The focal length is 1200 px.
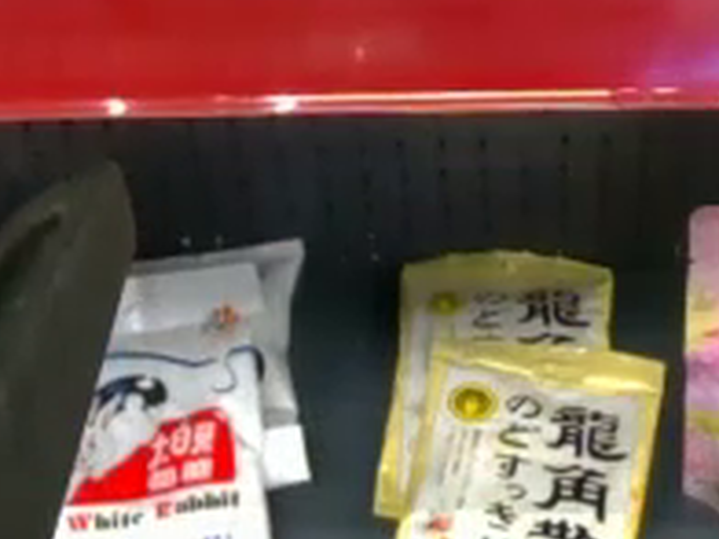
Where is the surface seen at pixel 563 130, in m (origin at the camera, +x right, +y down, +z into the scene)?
(0.129, -0.088, 0.753)

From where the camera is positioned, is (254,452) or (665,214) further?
(665,214)

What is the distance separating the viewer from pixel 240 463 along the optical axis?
0.67 metres

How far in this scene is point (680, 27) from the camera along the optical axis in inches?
11.63

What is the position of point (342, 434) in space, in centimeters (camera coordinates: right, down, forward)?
(-0.9, 9.8, 72.5)

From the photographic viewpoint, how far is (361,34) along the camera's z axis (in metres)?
0.30

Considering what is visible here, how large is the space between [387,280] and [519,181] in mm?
113

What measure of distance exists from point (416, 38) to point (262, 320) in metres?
0.45

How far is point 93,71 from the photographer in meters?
0.32

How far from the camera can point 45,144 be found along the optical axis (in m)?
0.79

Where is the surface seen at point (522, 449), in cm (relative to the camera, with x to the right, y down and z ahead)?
(9.2, 10.1, 67.6)

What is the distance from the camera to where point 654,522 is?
66.5 centimetres

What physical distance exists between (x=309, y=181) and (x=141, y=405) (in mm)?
190

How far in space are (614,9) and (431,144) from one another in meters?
0.47

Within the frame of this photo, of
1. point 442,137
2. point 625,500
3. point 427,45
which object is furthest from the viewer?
point 442,137

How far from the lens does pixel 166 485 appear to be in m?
0.67

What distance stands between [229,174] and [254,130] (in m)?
0.04

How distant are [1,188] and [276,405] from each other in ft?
0.83

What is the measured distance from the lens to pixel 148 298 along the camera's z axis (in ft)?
2.46

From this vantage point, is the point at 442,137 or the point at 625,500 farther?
the point at 442,137

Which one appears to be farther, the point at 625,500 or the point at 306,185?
the point at 306,185

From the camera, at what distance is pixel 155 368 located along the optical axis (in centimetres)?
70.9

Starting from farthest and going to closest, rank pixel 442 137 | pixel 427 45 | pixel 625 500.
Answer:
pixel 442 137
pixel 625 500
pixel 427 45
